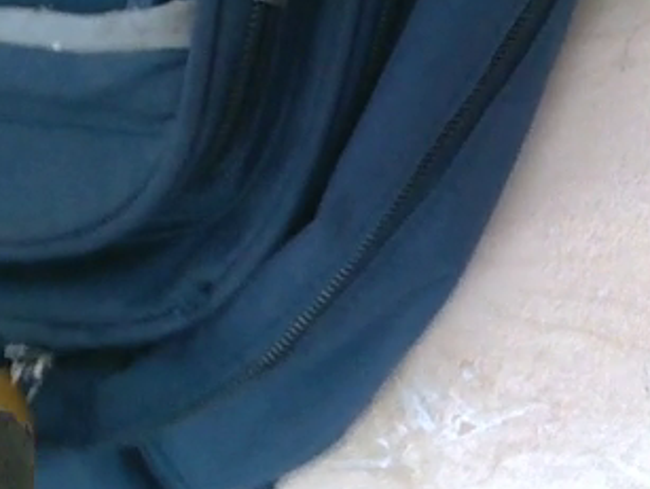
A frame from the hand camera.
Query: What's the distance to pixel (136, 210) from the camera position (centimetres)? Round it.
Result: Close to 18 cm.
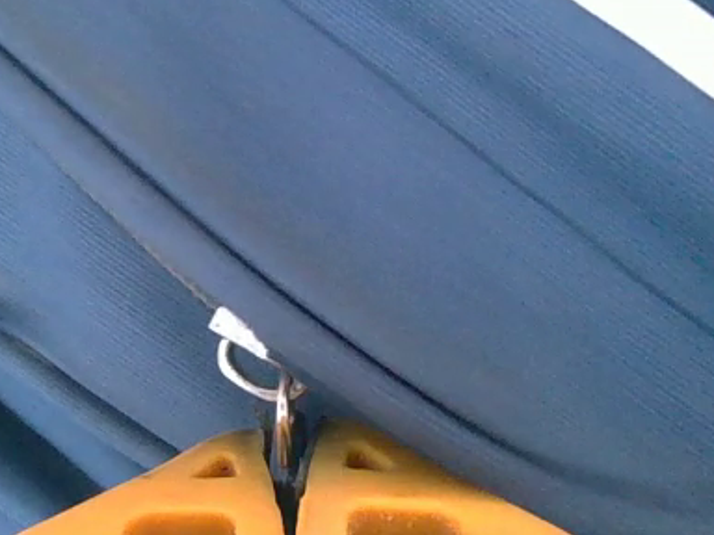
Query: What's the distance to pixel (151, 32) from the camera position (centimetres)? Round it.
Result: Close to 9 cm.
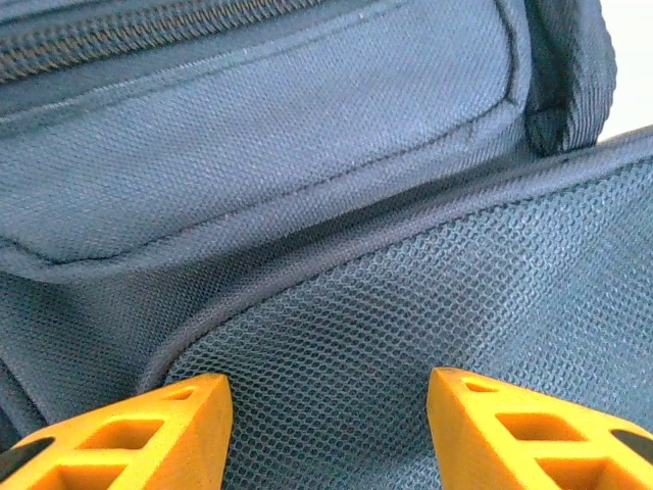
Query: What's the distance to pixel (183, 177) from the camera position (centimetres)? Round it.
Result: Close to 9 cm.
